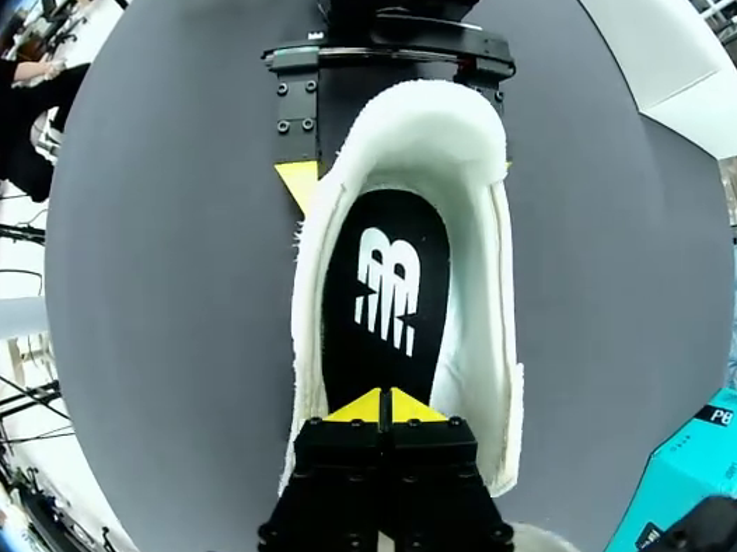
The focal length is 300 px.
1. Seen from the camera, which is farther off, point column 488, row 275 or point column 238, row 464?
point column 238, row 464
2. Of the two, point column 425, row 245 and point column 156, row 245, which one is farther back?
point column 156, row 245
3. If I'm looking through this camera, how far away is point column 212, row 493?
about 6.8 in
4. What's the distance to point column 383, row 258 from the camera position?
about 5.4 in
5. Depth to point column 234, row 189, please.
about 7.0 in
